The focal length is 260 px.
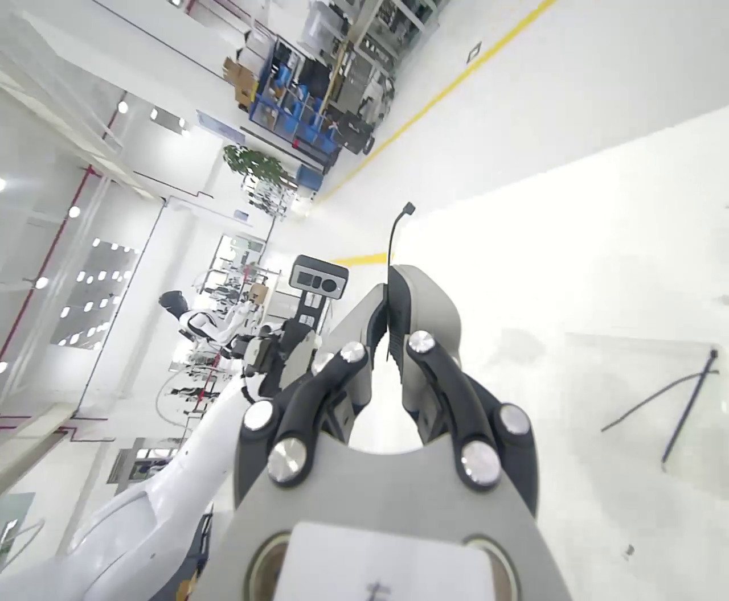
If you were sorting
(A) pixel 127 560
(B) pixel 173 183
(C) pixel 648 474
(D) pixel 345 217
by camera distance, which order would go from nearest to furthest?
(C) pixel 648 474 < (A) pixel 127 560 < (D) pixel 345 217 < (B) pixel 173 183

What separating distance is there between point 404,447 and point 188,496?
307 mm

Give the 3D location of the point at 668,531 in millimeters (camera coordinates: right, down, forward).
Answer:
(202, 180, 179)

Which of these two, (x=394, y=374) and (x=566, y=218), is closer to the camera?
(x=566, y=218)

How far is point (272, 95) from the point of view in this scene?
160.26 inches

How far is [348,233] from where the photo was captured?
317.1 cm

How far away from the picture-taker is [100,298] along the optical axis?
16.330 feet

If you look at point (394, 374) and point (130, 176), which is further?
point (130, 176)

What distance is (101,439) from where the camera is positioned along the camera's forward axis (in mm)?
4718

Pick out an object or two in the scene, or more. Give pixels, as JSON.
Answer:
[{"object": "black zip tie", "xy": [409, 208]}]

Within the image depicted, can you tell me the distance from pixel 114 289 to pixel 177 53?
449.0 centimetres

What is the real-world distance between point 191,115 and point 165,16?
1.192 metres

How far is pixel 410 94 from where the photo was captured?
9.312 ft

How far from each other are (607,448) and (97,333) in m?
7.555

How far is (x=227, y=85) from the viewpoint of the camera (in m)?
4.021

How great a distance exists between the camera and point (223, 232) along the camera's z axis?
6.081 meters

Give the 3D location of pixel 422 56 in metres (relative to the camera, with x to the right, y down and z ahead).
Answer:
(0.406, -2.547, 2.870)

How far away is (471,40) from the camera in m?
2.054
